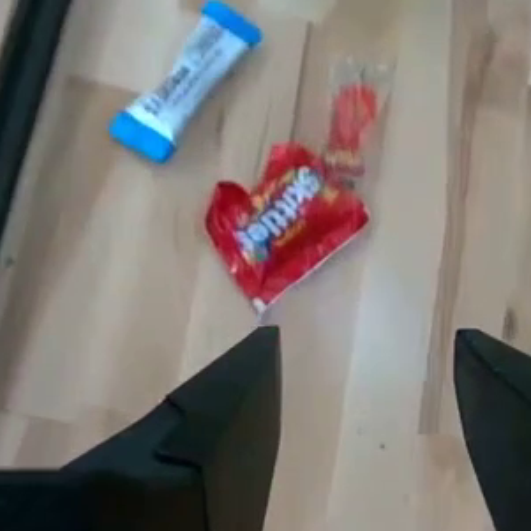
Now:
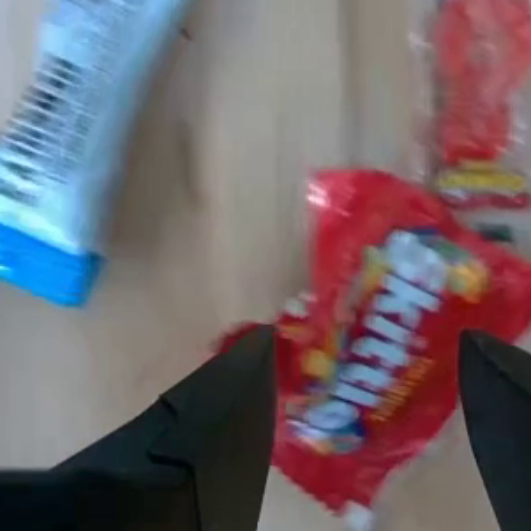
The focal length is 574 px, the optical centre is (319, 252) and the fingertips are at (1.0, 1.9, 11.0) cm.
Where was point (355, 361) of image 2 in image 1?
[273, 208]
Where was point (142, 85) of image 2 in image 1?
[211, 86]
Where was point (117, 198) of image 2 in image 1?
[190, 124]
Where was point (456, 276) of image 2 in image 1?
[323, 189]
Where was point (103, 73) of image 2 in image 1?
[198, 76]
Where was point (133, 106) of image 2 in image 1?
[206, 90]
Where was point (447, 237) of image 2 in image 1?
[324, 176]
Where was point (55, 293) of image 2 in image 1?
[153, 154]
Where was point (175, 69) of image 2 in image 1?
[223, 87]
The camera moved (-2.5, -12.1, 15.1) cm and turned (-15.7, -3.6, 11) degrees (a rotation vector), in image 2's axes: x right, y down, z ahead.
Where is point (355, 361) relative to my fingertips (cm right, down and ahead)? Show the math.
Match in image 1: (273, 208)
Lens distortion: small
Corrected for the turn = (273, 208) rotated by (15.7, 3.6, -11) degrees = (284, 50)
Shift in y = 50 - 361 = -311 px
Pixels from centre = 50 - 252 = -202 px
Depth = (focal length * move down - pixels from centre * move ahead) / shift = (574 * (-12.1) - (-202) * 15.1) / (-311) = (-6945.4 - (-3050.2)) / (-311) = -3895.2 / (-311) = 12.5 cm
Right of the camera = (x - centre x) * depth / focal length = (355 - 319) * 12.5 / 574 = 0.8 cm
Down from the camera = (y - centre y) * depth / focal length = (361 - 252) * 12.5 / 574 = 2.4 cm
From the fingertips = (right, down, depth) - fingertips = (0.8, 2.4, 12.5) - (1.0, 1.9, 11.0) = (-0.2, 0.5, 1.5) cm
If I closed now, would that point be between the fingertips? maybe
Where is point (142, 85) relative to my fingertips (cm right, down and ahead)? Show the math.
Match in image 1: (211, 86)
Lens distortion: small
Corrected for the turn = (211, 86) rotated by (15.7, 3.6, -11) degrees = (188, -75)
Shift in y = -75 - 85 = -160 px
Pixels from centre = -75 - 252 = -327 px
Depth = (focal length * move down - pixels from centre * move ahead) / shift = (574 * (-12.1) - (-327) * 15.1) / (-160) = (-6945.4 - (-4937.7)) / (-160) = -2007.7 / (-160) = 12.5 cm
Right of the camera = (x - centre x) * depth / focal length = (142 - 319) * 12.5 / 574 = -3.9 cm
Down from the camera = (y - centre y) * depth / focal length = (85 - 252) * 12.5 / 574 = -3.6 cm
From the fingertips = (right, down, depth) - fingertips = (-3.9, -3.6, 12.5) - (1.0, 1.9, 11.0) = (-4.9, -5.5, 1.5) cm
If I closed now, would that point be between the fingertips? no
